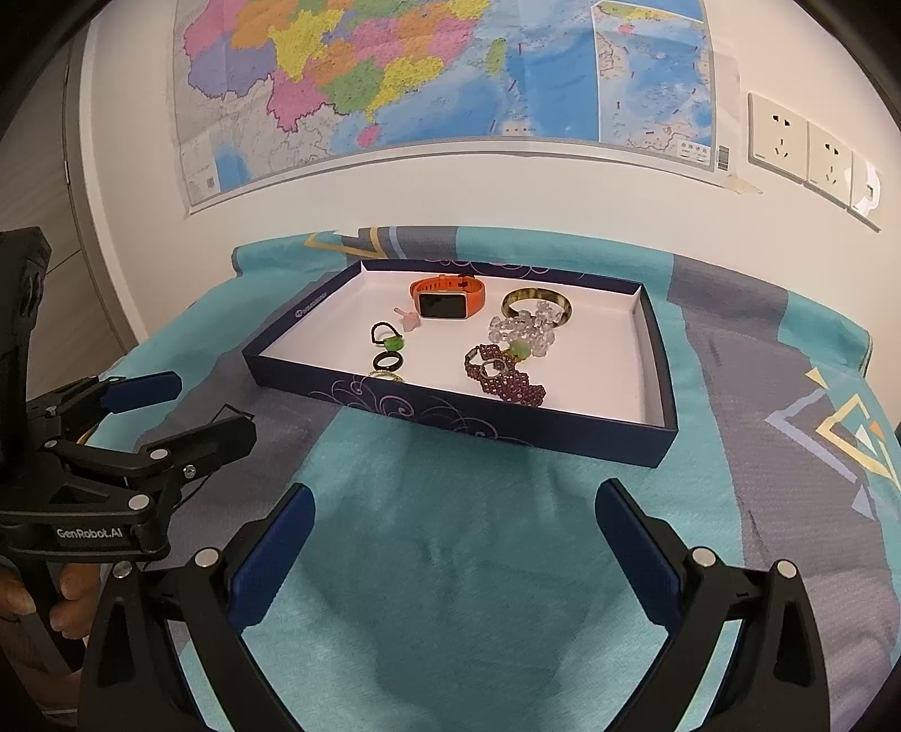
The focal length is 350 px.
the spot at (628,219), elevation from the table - 3 in.
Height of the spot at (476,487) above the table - 0 in.
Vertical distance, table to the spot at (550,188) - 4 in.
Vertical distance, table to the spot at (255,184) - 6 in.
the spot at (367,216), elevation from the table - 2 in.
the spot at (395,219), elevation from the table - 2 in.
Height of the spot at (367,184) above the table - 4 in.
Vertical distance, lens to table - 6 in.
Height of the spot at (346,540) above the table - 0 in.
